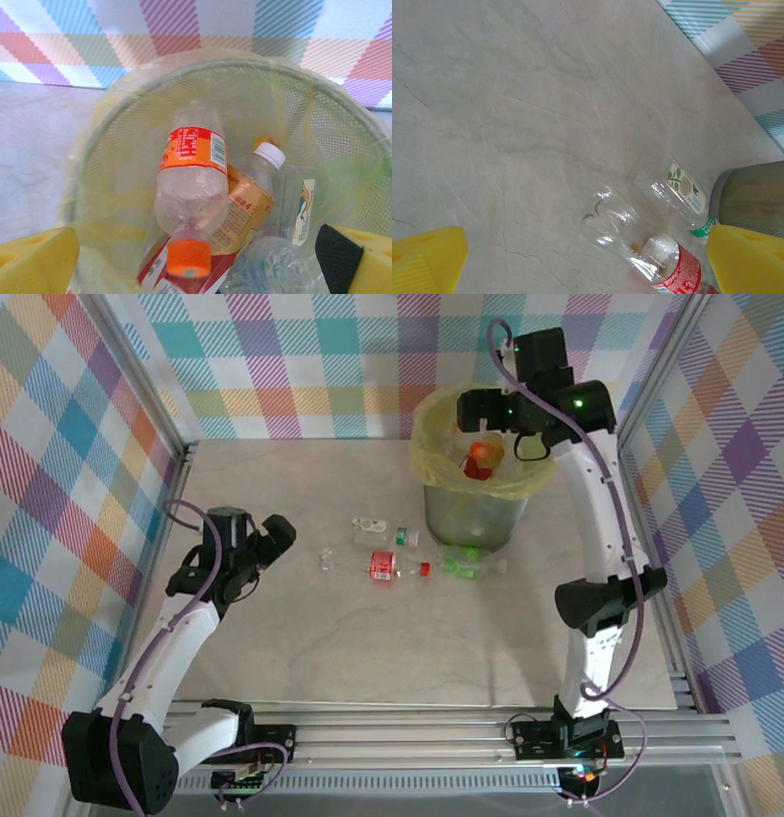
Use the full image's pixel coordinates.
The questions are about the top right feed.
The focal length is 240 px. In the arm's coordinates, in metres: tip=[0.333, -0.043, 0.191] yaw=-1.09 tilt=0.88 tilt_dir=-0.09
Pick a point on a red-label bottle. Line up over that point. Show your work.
Red-label bottle: pixel (640, 248)
Spot straight below the gripper: (489, 221)
Gap right in the image ~ 0.195 m
Gap up in the image ~ -0.040 m
Image right, in the arm's axes = (cos(yaw), sin(yaw)) = (cos(-1.09), sin(-1.09)) = (0.462, -0.887)
Image up, in the arm's axes = (-sin(yaw), cos(yaw)) = (0.887, 0.462)
Move = gap right * image right + gap up * image up = 0.195 * (0.462, -0.887) + (-0.040) * (0.887, 0.462) = (0.055, -0.191) m
New position = tip + move = (0.333, -0.043) + (0.055, -0.191) = (0.388, -0.234) m
Length of the move = sqrt(0.055**2 + (-0.191)**2) = 0.199 m
Lined up before the move (within 0.02 m)? 0.199 >= 0.02, so no
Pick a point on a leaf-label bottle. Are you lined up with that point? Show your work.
Leaf-label bottle: pixel (677, 190)
Spot straight below the gripper: (489, 221)
Gap right in the image ~ 0.202 m
Gap up in the image ~ 0.032 m
Image right, in the arm's axes = (cos(yaw), sin(yaw)) = (cos(-1.09), sin(-1.09)) = (0.462, -0.887)
Image up, in the arm's axes = (-sin(yaw), cos(yaw)) = (0.887, 0.462)
Move = gap right * image right + gap up * image up = 0.202 * (0.462, -0.887) + 0.032 * (0.887, 0.462) = (0.122, -0.164) m
New position = tip + move = (0.333, -0.043) + (0.122, -0.164) = (0.455, -0.207) m
Length of the move = sqrt(0.122**2 + (-0.164)**2) = 0.204 m
Lined up (within 0.02 m)? 0.204 >= 0.02, so no
